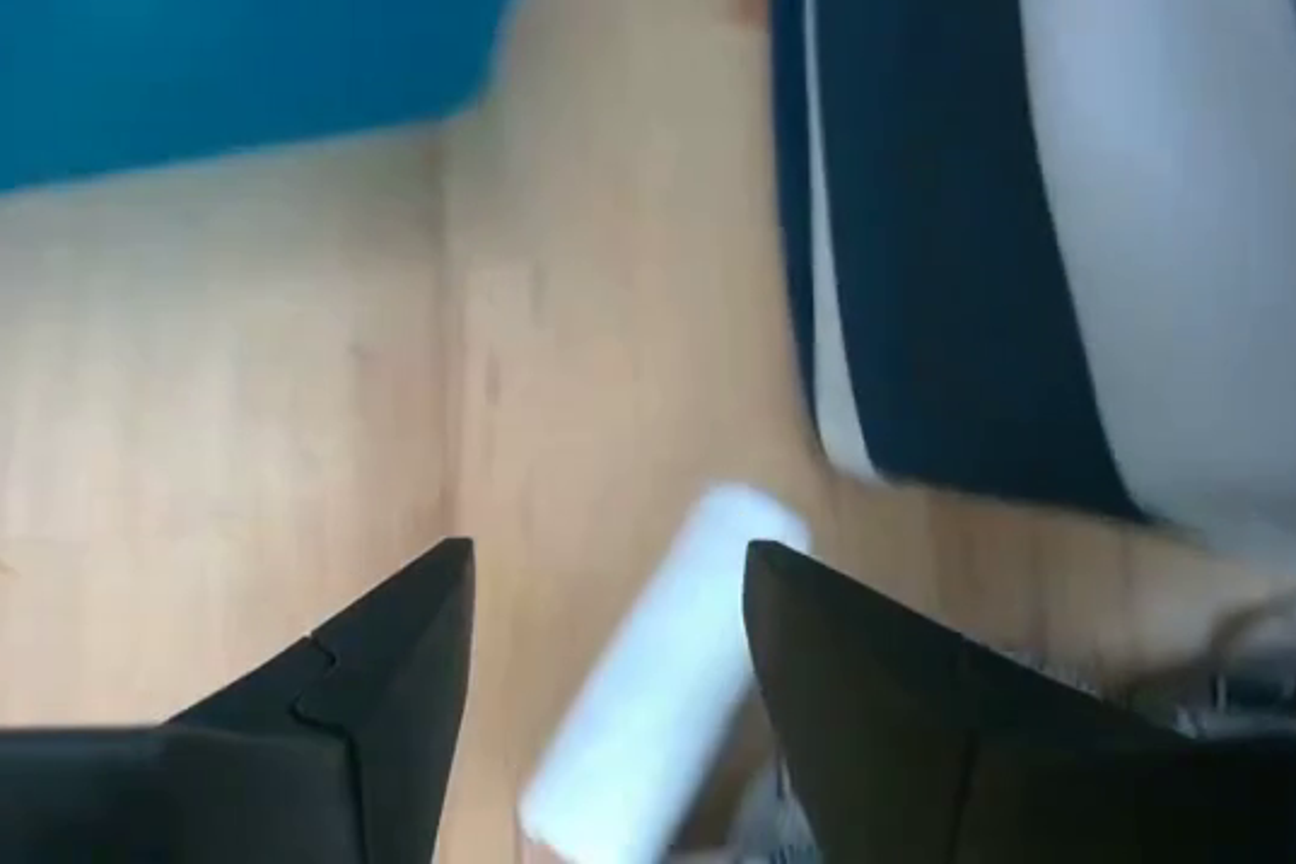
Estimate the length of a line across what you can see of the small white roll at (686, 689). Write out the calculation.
Actual size ≈ 3.1 cm
Edge pixels: (609, 646), (732, 714)
Size in pixels = √((732 − 609)² + (714 − 646)²) = 141 px
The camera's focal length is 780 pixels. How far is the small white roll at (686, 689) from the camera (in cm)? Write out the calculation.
Depth = focal length × actual size / size in pixels = 780 × 3.1 / 141 = 17.1 cm
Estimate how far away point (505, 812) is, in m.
0.162
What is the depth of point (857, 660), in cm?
7.5
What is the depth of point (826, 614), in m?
0.082
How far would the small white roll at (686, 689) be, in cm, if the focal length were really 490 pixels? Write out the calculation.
Depth = focal length × actual size / size in pixels = 490 × 3.1 / 141 = 10.8 cm
